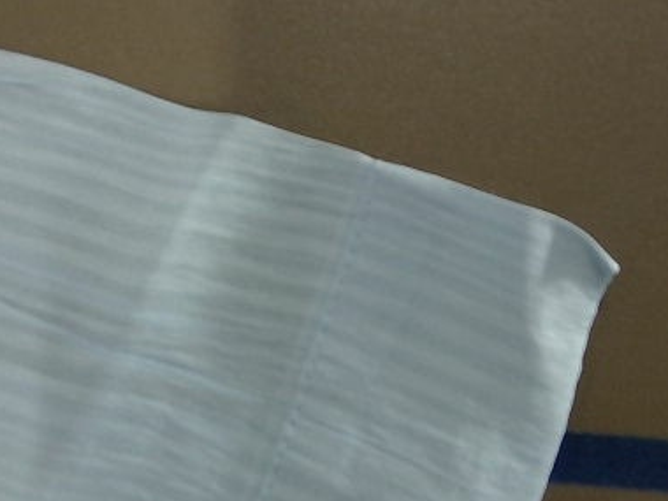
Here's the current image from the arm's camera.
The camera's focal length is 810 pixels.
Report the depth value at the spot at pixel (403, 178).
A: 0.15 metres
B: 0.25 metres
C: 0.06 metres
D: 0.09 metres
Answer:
A
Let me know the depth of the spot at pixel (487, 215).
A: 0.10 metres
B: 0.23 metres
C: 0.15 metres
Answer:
C
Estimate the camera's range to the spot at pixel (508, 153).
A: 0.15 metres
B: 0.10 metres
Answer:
A
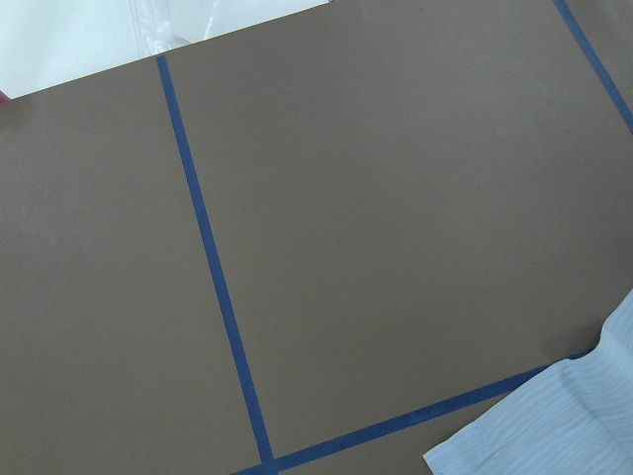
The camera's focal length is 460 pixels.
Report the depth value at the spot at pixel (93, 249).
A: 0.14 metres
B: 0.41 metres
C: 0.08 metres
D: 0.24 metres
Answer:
B
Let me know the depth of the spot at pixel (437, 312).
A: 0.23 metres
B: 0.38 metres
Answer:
B
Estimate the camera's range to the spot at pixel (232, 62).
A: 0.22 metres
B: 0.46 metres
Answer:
B
